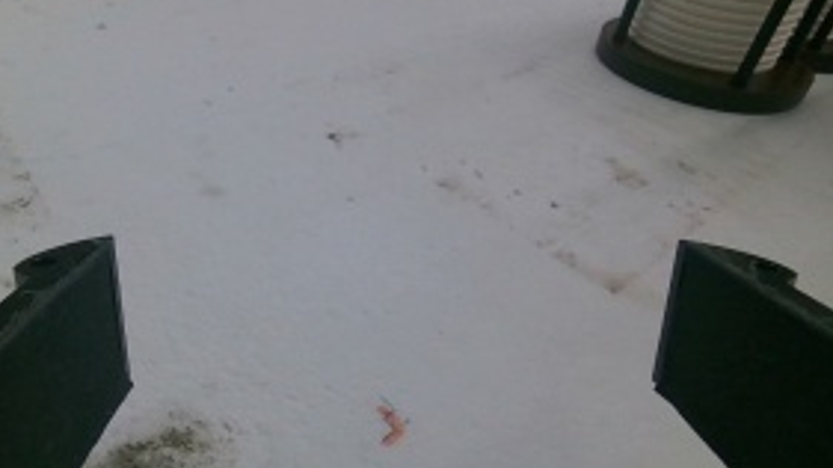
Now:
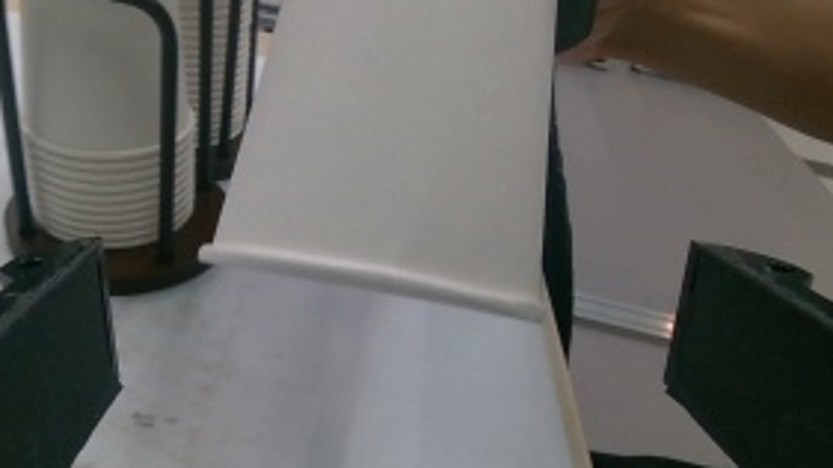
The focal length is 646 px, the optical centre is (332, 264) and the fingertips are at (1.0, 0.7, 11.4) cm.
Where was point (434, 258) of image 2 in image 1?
out of view
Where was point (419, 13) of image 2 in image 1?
out of view
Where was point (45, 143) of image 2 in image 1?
out of view
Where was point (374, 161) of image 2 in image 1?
out of view
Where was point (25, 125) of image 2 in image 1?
out of view
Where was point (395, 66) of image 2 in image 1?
out of view
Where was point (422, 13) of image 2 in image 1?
out of view
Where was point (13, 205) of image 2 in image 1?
[615, 20]
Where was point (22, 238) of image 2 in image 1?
[615, 44]
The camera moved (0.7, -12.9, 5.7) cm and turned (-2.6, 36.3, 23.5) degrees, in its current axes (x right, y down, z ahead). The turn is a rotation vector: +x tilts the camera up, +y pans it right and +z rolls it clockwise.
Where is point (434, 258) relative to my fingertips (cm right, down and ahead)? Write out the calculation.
In image 1: out of view, so can't triangulate
Depth ≈ 11.6 cm
Right of the camera = (x − centre x) × depth ÷ focal length = (434 − 332) × 11.6 ÷ 646 = 1.8 cm
Down from the camera = (y − centre y) × depth ÷ focal length = (258 − 264) × 11.6 ÷ 646 = -0.1 cm
From the fingertips = (right, down, depth) − fingertips = (1.8, -0.1, 11.6) − (1.0, 0.7, 11.4) = (0.8, -0.8, 0.2) cm
Would the fingertips close on that exact spot? yes
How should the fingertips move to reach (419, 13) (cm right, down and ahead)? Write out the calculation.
In image 1: out of view, so can't triangulate
Depth ≈ 13.3 cm
Right of the camera = (x − centre x) × depth ÷ focal length = (419 − 332) × 13.3 ÷ 646 = 1.8 cm
Down from the camera = (y − centre y) × depth ÷ focal length = (13 − 264) × 13.3 ÷ 646 = -5.2 cm
From the fingertips = (right, down, depth) − fingertips = (1.8, -5.2, 13.3) − (1.0, 0.7, 11.4) = (0.8, -5.9, 1.9) cm
Would the fingertips close on that exact spot? no
